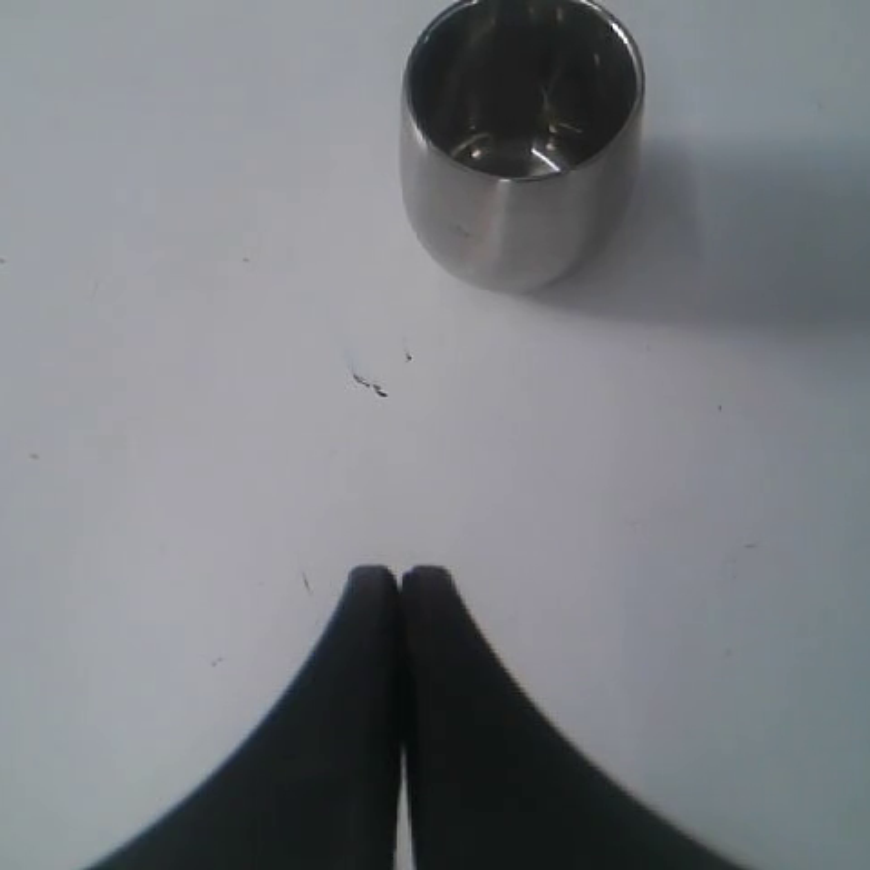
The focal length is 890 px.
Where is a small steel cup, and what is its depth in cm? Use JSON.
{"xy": [522, 89], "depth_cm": 29.8}
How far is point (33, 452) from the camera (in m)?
0.31
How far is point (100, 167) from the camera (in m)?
0.36
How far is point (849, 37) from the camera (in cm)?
34.7
